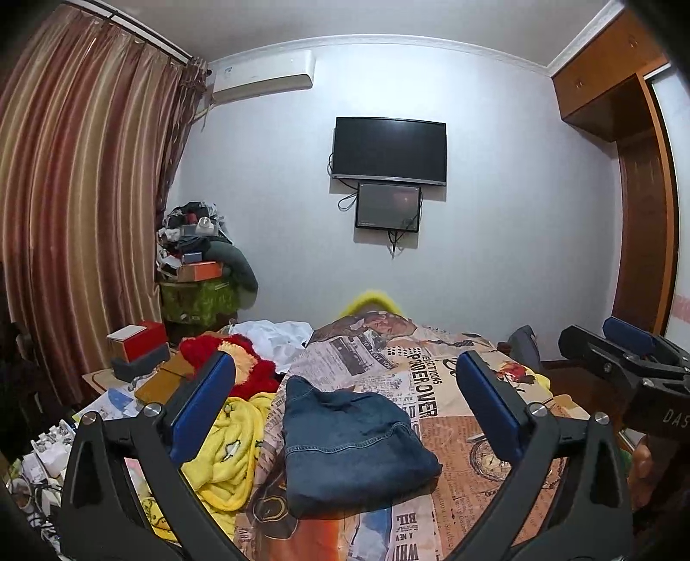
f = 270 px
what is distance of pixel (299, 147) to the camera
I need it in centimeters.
168.7cm
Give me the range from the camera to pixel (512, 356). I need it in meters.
1.507m
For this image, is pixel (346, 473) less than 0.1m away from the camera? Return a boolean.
false
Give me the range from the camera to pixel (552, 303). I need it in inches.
61.9in
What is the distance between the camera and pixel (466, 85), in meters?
1.417m
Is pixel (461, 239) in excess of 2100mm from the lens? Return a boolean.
false
